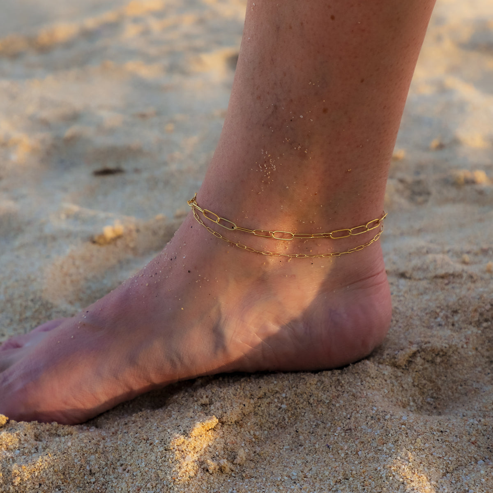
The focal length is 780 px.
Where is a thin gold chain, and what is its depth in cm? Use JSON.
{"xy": [294, 235], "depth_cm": 36.3}
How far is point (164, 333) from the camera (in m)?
0.38
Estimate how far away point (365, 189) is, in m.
0.36
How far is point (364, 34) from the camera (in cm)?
31.5
